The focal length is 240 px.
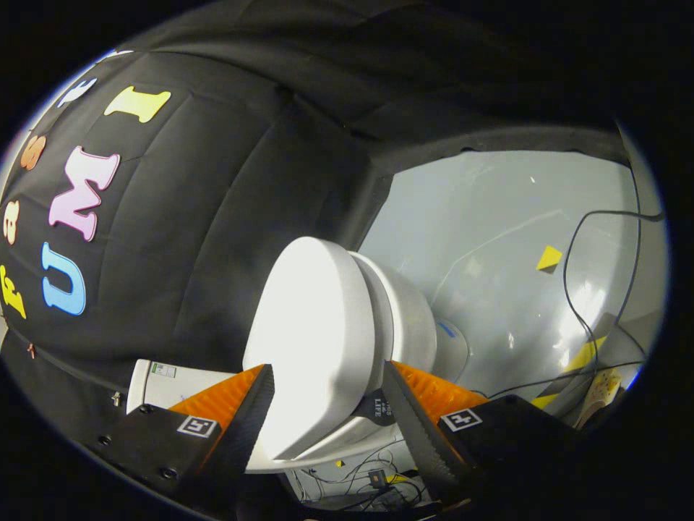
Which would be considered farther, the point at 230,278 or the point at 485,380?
the point at 230,278

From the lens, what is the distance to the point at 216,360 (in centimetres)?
87.5

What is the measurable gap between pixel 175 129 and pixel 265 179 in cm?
42.3

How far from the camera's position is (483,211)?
59.0 centimetres

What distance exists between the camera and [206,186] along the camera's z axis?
0.67 metres

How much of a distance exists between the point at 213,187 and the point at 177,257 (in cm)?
30.8

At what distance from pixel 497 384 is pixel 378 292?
426 millimetres

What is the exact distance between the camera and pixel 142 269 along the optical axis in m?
0.61

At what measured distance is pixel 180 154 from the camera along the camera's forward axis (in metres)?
0.57

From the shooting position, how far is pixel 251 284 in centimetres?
86.6

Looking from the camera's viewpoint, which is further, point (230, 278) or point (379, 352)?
point (230, 278)

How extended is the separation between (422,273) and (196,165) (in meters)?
0.84

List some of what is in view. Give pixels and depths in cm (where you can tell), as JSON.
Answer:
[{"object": "seat", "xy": [404, 318], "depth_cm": 24.6}, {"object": "tank", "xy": [169, 383], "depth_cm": 37.6}, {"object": "toilet lid", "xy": [310, 340]}]

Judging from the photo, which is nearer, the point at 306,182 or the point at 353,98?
the point at 353,98

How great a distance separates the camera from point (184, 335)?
769mm

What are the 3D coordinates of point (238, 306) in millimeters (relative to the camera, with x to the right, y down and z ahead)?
(-431, 210, 865)

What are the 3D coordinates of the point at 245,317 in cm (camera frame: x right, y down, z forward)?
(-42.0, 26.9, 89.5)

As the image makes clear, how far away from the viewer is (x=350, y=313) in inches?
8.65
